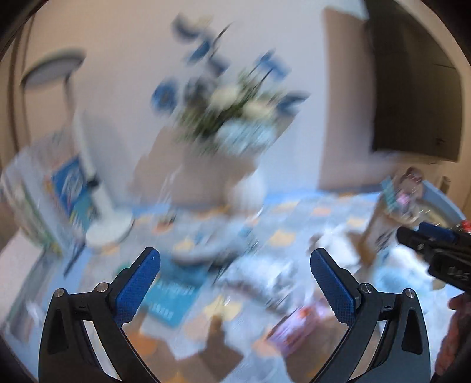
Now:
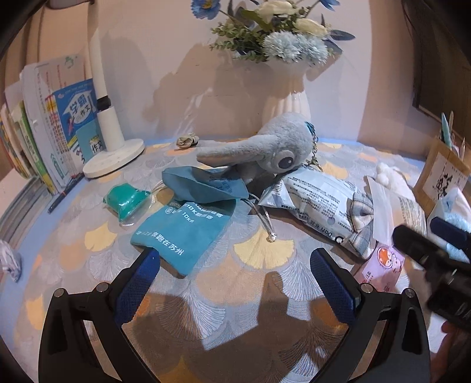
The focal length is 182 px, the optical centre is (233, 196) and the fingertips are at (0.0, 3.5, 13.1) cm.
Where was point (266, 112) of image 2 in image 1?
[226, 189]
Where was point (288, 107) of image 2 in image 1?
[244, 188]
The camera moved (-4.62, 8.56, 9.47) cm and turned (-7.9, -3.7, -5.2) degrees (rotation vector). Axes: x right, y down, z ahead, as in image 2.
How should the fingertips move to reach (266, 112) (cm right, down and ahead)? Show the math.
Match in image 1: (226, 189)
Lens distortion: too large to triangulate
Depth: about 29.6 cm
Right of the camera: about 5.8 cm
Down from the camera: about -15.1 cm
From the fingertips = (right, down, depth) - fingertips = (5.8, -15.1, 29.6) - (0.0, 3.5, 13.1) = (5.8, -18.6, 16.5) cm
Between the fingers? no
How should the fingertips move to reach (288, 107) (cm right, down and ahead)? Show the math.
Match in image 1: (244, 188)
Lens distortion: too large to triangulate
Depth: about 26.5 cm
Right of the camera: about 9.2 cm
Down from the camera: about -14.9 cm
From the fingertips = (right, down, depth) - fingertips = (9.2, -14.9, 26.5) - (0.0, 3.5, 13.1) = (9.2, -18.4, 13.4) cm
Between the fingers? no
